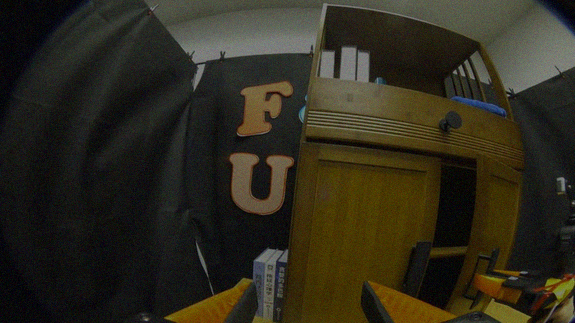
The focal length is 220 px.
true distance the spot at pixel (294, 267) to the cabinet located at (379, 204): 7.6 in
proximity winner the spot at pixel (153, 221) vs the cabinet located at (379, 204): the cabinet located at (379, 204)
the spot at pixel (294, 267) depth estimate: 12.8 in
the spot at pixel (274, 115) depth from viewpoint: 38.3 in
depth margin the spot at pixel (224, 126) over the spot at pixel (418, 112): 25.8 in
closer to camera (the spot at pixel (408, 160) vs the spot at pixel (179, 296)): the spot at pixel (408, 160)
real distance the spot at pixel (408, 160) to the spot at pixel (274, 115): 29.1 in
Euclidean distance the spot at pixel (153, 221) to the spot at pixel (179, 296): 16.5 in
